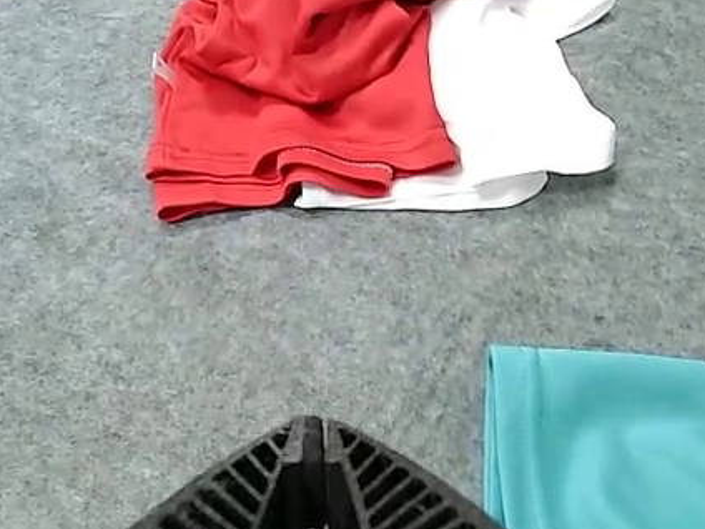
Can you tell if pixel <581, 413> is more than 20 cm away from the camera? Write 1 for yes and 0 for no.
1
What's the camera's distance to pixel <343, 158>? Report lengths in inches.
15.6 in
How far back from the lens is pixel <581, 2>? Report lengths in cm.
47.5 cm
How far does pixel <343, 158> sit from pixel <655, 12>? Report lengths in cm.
22.4 cm
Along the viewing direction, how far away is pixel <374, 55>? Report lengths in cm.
43.0 cm
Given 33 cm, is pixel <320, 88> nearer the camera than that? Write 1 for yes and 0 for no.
0
